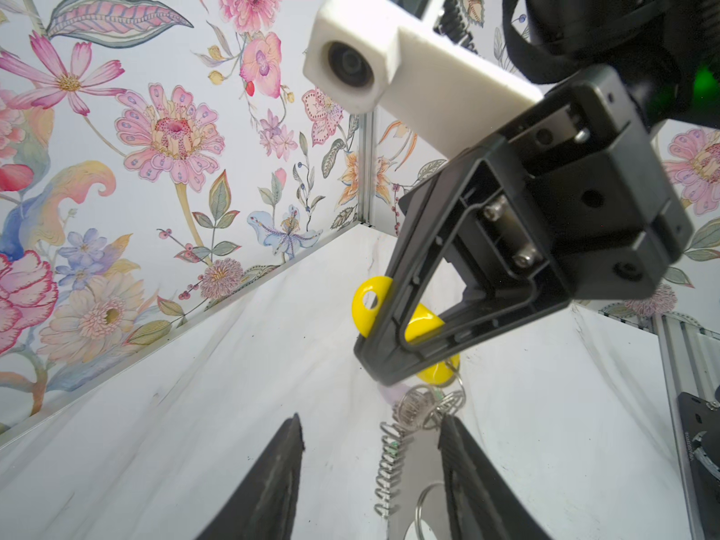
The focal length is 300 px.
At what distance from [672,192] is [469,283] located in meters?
0.07

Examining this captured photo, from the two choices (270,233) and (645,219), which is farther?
(270,233)

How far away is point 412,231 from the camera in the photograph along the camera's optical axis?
0.400 ft

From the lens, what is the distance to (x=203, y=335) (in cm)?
54.2

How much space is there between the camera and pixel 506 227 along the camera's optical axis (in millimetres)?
112

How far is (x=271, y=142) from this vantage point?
609 millimetres

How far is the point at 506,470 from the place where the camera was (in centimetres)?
37.4

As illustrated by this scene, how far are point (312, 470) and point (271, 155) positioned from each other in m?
0.52

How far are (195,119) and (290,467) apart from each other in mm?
541

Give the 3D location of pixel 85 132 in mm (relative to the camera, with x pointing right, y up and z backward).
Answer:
(-343, 161, -388)

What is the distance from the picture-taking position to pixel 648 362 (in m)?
0.51

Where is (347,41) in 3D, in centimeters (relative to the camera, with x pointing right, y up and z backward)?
(-0.4, 7.4, -10.3)

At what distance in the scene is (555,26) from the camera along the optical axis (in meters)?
0.13

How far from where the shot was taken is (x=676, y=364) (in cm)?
50.2

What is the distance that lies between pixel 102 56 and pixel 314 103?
37.4 centimetres

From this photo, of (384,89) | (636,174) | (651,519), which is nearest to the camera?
(636,174)

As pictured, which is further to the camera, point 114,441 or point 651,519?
point 114,441

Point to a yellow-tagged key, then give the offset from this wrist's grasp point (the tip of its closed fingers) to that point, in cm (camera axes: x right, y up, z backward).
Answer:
(369, 299), offset (0.0, 3.8, -2.1)
